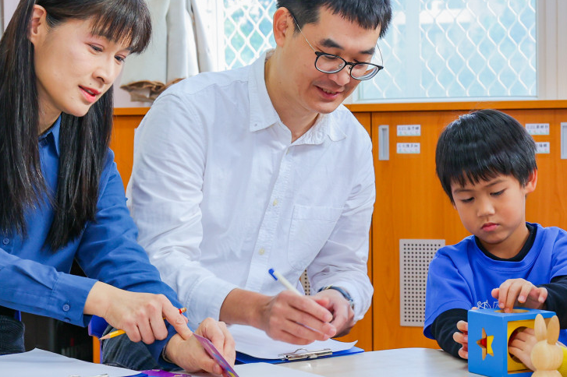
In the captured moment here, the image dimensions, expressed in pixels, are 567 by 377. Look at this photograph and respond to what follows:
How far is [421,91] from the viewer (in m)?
4.06

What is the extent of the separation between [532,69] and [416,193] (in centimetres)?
97

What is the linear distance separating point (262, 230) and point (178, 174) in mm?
227

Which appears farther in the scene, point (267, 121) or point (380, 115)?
point (380, 115)

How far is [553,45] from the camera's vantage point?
384 cm

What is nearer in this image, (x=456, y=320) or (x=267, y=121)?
(x=456, y=320)

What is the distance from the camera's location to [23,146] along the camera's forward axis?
4.80ft

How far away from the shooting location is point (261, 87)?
1869 millimetres

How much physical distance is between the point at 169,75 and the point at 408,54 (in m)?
1.19

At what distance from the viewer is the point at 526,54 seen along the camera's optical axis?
391 centimetres

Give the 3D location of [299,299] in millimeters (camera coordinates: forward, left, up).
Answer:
(1400, -29, -192)

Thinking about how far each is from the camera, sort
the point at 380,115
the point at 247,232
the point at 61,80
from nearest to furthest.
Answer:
1. the point at 61,80
2. the point at 247,232
3. the point at 380,115

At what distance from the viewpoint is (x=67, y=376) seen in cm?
122

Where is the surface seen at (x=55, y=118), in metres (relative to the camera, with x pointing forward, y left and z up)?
(1.57, 0.43, 0.13)

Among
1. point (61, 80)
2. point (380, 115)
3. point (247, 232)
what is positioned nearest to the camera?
point (61, 80)

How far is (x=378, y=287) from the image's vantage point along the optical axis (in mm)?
3544

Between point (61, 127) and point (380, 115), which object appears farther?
point (380, 115)

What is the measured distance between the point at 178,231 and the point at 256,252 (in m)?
0.20

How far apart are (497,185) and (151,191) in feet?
2.43

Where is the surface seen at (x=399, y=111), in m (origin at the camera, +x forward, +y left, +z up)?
(3.52, -0.51, 0.34)

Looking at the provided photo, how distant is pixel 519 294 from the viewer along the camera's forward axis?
1.41 metres

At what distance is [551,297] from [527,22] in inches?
107

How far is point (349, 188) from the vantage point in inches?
76.4
